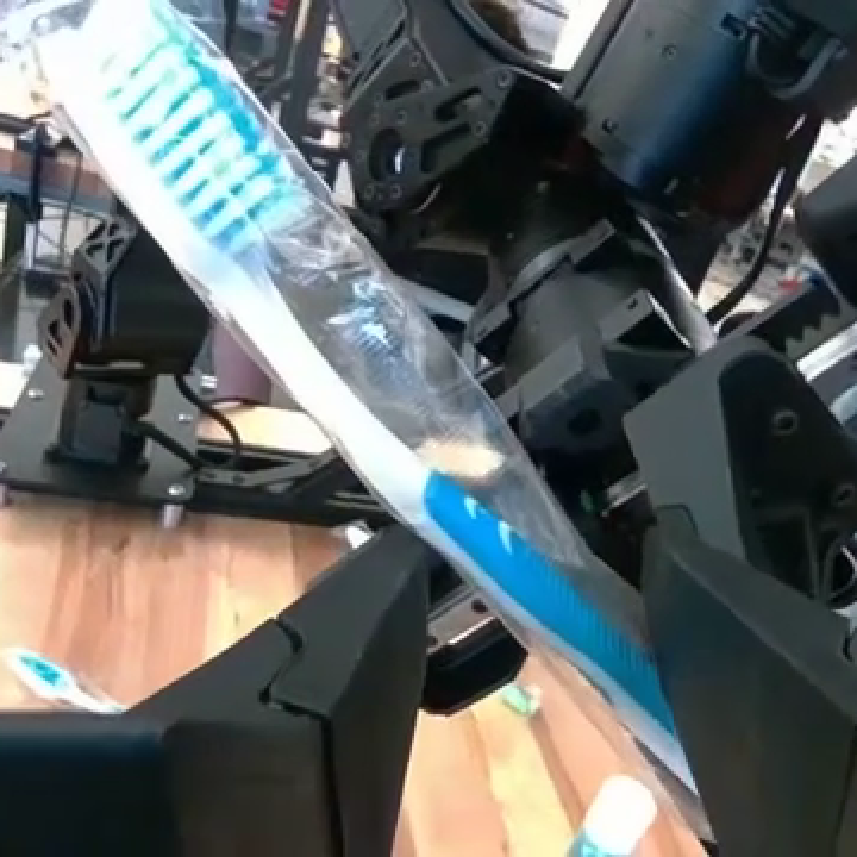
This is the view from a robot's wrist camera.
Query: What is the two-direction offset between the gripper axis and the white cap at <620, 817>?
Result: 50 mm to the right; 194 mm down
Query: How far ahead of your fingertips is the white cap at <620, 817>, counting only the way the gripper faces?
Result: 141 mm
